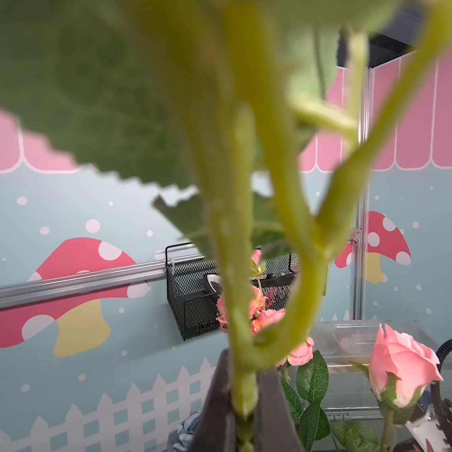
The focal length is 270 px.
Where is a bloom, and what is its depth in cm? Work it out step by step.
Position in the image: (401, 357)
Edges: (380, 400), (418, 343)
Apparent span = sqrt((418 - 380)^2 + (400 - 343)^2) = 69 px
True span: about 5.6 cm
Distance from the camera = focal length * true span / apparent span = 270 * 5.6 / 69 = 21.9 cm
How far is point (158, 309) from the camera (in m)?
0.66
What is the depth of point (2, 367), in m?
0.51
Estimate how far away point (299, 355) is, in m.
0.28
